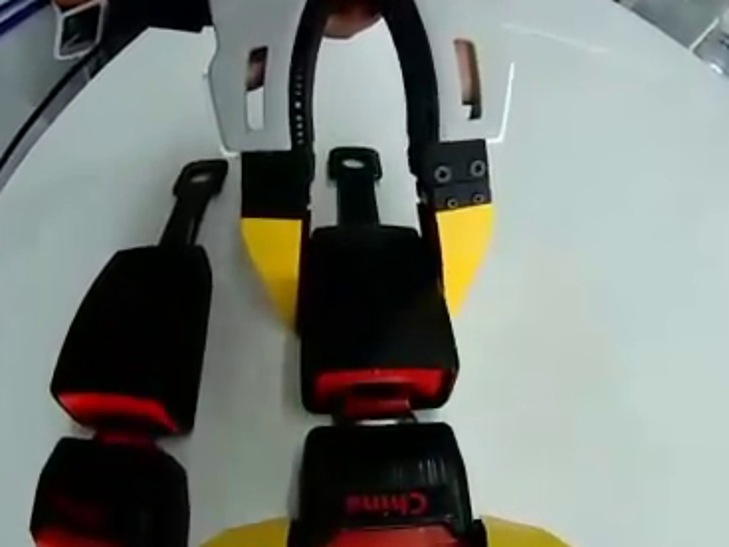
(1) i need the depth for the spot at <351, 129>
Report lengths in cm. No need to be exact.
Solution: About 25 centimetres.
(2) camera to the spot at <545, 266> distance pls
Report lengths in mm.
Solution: Roughly 193 millimetres from the viewpoint.
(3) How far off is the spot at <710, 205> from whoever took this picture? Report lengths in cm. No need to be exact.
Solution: The depth is 25 centimetres.
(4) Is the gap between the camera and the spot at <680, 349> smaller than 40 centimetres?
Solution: Yes.
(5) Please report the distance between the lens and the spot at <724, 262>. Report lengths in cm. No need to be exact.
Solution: It's about 21 centimetres away.
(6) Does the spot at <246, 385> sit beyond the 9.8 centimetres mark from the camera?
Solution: Yes.
